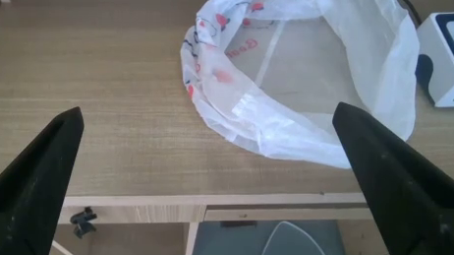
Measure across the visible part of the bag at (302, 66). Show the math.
Real size ≈ 25.7 cm
Edge pixels: (202, 117), (408, 14)
Size in the image = √((408 - 202)² + (117 - 14)²) = 230 px
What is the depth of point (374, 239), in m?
0.88
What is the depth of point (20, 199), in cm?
8.4
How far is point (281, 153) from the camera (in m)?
0.31
